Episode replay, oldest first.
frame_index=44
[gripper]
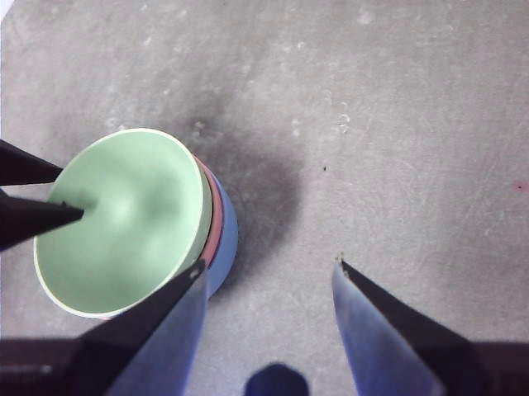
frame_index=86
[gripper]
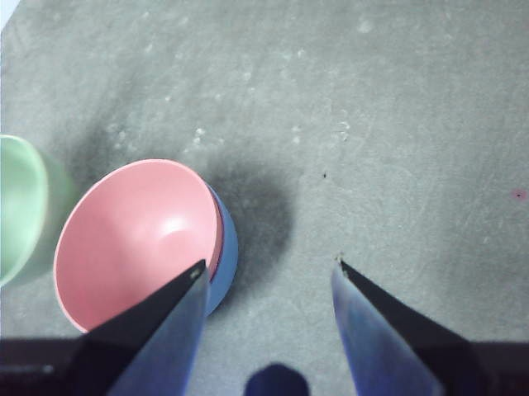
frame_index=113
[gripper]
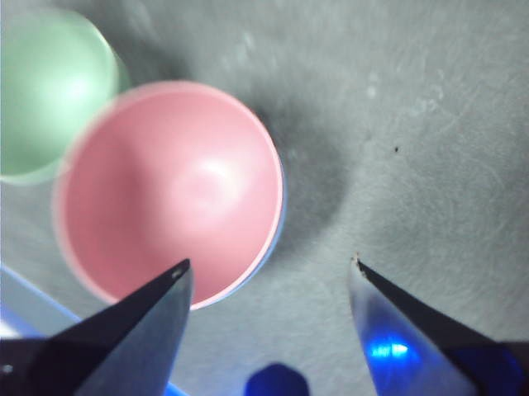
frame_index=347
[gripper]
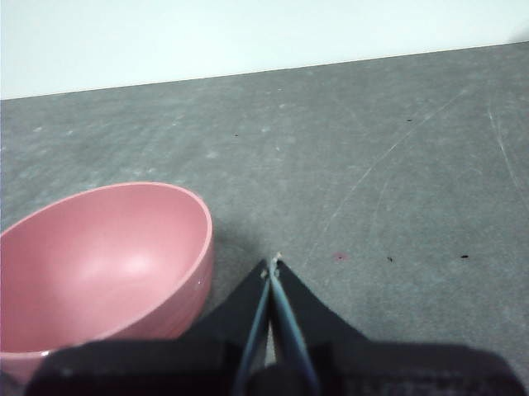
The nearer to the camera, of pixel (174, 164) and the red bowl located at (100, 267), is the red bowl located at (100, 267).
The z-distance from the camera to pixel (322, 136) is 46.9cm.
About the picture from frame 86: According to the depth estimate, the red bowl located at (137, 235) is 37.4cm from the camera.
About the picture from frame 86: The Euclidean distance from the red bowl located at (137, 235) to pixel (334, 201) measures 19.7cm.
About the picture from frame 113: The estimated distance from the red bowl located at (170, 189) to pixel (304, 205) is 11.4cm.
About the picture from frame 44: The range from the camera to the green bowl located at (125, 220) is 35.8cm.
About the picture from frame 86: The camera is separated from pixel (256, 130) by 41.7cm.
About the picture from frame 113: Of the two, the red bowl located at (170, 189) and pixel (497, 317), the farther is the red bowl located at (170, 189).
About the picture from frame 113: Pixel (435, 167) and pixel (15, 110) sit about 37.2cm from each other.
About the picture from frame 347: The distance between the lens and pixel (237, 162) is 44.4cm.
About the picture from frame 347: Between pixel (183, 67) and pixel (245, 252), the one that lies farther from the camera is pixel (183, 67).
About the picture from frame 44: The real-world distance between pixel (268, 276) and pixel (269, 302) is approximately 2.3cm.
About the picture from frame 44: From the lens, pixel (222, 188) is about 31.3cm away.
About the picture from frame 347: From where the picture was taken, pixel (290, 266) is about 29.2cm away.
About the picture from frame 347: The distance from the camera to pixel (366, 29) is 69.1cm.
